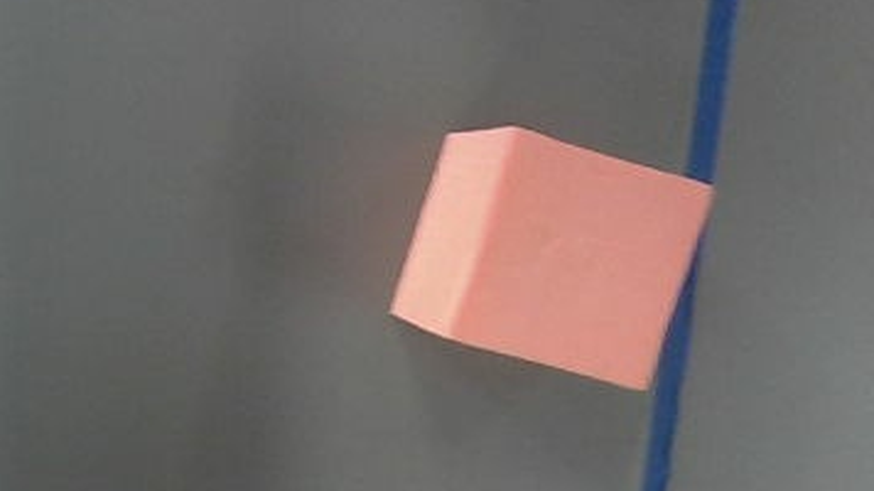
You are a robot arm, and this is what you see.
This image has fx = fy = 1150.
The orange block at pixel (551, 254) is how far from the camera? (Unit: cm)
About 31.2 cm.
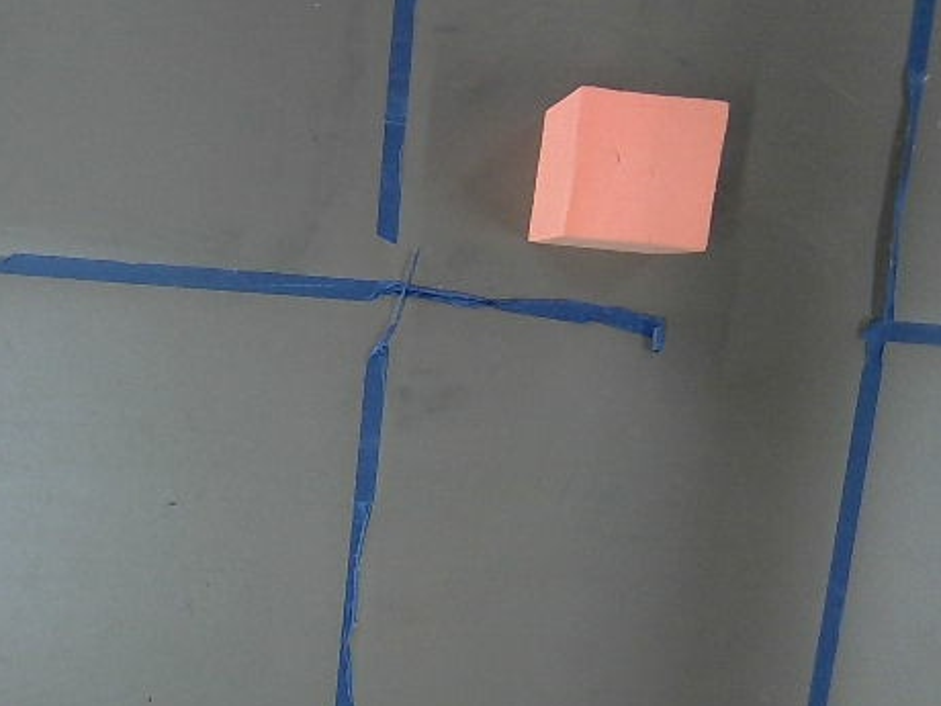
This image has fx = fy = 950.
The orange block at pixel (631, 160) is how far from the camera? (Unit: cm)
About 38.0 cm.
